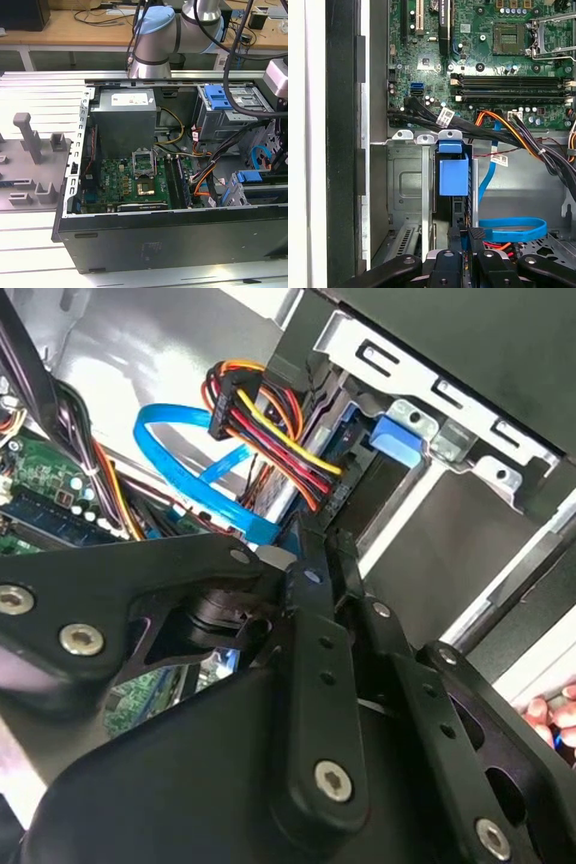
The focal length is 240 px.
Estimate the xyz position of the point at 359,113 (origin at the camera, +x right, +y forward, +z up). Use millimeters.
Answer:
(-49, 165, 21)

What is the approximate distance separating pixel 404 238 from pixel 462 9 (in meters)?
0.30

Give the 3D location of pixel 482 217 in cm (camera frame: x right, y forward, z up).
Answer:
(7.1, 32.9, -10.4)

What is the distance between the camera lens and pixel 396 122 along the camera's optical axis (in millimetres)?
309

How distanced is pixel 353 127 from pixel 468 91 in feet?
0.60

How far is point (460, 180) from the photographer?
17.3 cm

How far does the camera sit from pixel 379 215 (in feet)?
0.90

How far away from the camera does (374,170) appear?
0.848 ft

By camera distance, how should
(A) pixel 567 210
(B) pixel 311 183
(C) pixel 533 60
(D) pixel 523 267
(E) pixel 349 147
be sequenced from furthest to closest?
(B) pixel 311 183 > (C) pixel 533 60 > (A) pixel 567 210 > (E) pixel 349 147 > (D) pixel 523 267

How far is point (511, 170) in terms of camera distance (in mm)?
328

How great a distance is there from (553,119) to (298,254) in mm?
400

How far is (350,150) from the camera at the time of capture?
6.28 inches

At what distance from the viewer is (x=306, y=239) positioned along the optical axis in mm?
342

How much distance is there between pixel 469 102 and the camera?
30.8 centimetres

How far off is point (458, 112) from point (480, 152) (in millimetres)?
61

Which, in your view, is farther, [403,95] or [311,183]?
[311,183]

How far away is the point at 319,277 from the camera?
342mm

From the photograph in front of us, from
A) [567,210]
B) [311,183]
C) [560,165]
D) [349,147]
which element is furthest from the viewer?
[311,183]

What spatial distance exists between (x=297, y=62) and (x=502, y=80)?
0.28 metres

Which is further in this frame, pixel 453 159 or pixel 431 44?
pixel 431 44

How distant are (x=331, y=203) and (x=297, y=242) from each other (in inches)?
9.50

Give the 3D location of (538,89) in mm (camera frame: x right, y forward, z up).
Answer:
(140, 302, 71)
